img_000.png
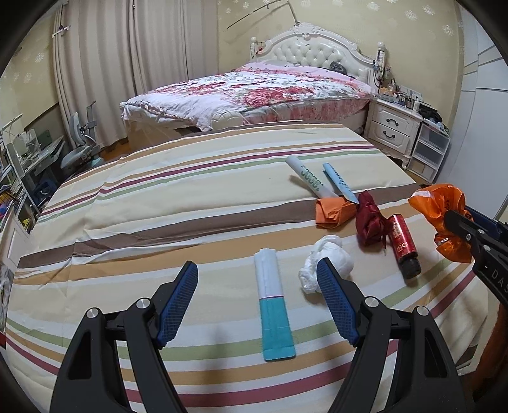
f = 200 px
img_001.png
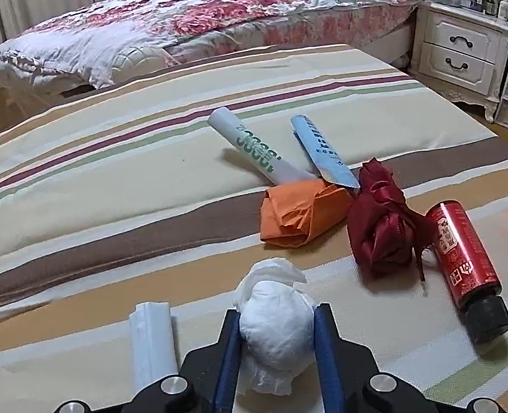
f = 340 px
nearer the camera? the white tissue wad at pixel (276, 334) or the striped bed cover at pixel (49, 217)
The nearer one is the white tissue wad.
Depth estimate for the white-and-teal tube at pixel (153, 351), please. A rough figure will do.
The white-and-teal tube at pixel (153, 351) sits about 127 millimetres away.
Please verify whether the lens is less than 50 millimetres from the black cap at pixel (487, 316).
No
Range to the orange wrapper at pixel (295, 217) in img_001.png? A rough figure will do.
The depth is 168 millimetres.
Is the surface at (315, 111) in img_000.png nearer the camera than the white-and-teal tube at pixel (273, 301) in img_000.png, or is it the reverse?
The white-and-teal tube at pixel (273, 301) in img_000.png sits closer.
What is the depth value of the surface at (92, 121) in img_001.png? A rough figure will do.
306 millimetres, roughly.
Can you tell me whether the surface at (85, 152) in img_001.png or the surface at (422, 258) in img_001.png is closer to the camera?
The surface at (422, 258) in img_001.png is the nearer one.
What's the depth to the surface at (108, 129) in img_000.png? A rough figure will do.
The surface at (108, 129) in img_000.png sits about 1843 millimetres away.
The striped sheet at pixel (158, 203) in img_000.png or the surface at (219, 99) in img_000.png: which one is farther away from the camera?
My answer is the surface at (219, 99) in img_000.png.
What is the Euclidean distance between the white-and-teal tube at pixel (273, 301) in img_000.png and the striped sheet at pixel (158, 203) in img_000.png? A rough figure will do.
That's roughly 190 millimetres.
